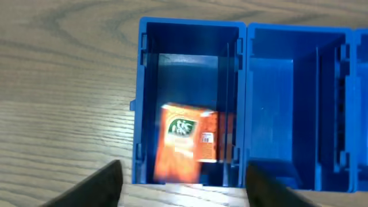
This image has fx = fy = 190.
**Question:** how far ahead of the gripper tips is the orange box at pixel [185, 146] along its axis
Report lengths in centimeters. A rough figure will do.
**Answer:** 9 centimeters

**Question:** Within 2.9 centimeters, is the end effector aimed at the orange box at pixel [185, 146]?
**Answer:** no

